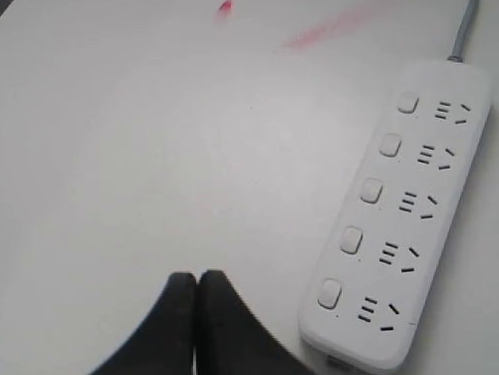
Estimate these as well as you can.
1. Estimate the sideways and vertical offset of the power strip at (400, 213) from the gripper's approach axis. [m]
Go 0.144 m right and 0.061 m down.
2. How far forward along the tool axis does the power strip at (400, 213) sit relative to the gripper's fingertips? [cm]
Approx. 22.0 cm.
